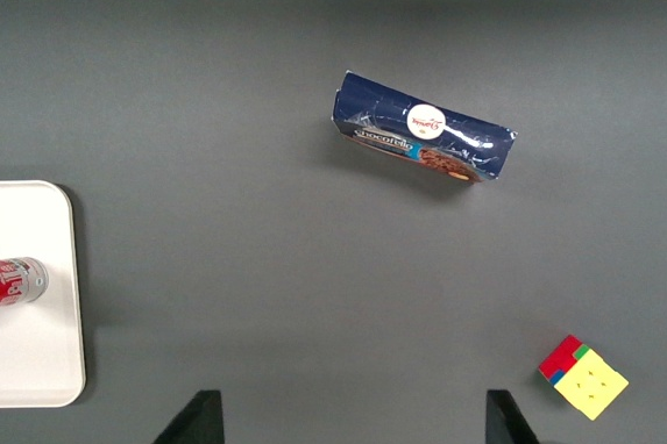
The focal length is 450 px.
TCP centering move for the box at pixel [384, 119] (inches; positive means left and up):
(-0.6, 5.1)
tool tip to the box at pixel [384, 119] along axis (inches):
9.6
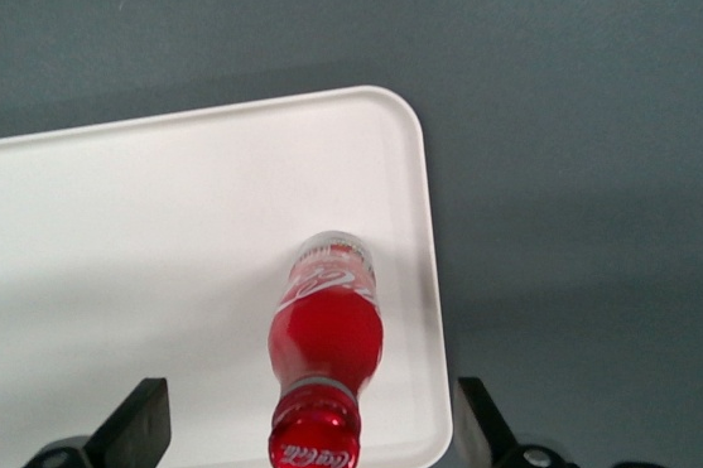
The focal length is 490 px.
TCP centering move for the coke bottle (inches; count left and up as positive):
(-0.2, 0.0)
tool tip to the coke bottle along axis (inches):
1.5
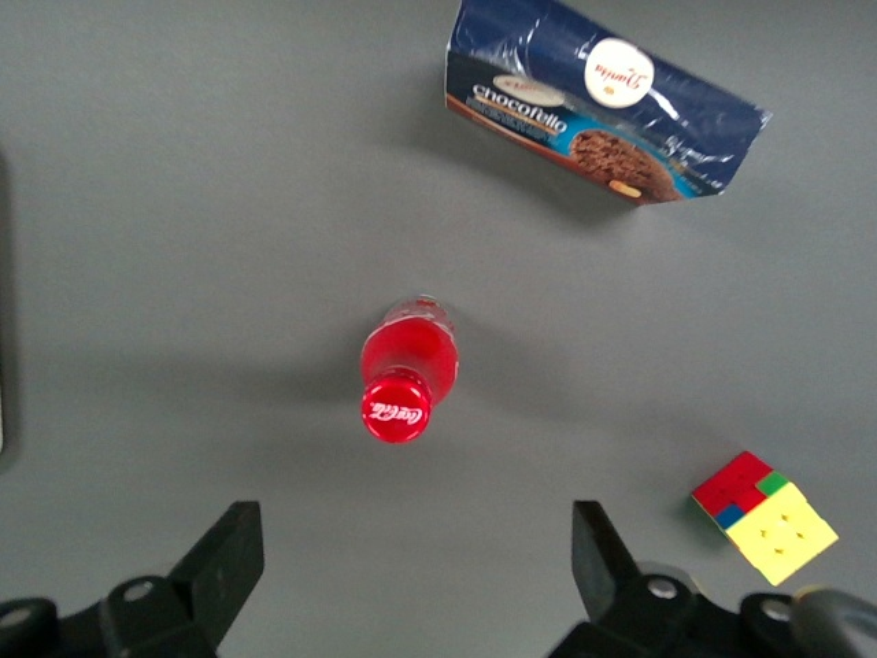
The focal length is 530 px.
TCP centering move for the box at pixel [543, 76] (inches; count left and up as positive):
(-2.2, 6.3)
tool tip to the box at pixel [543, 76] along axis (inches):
4.6
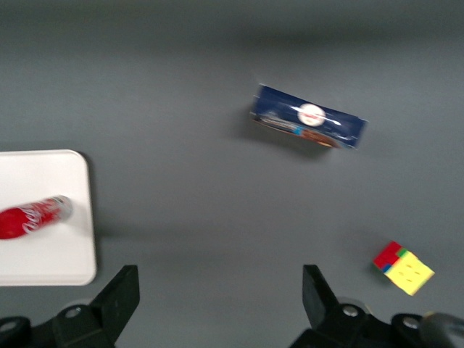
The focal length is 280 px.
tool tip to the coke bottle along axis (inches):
10.4
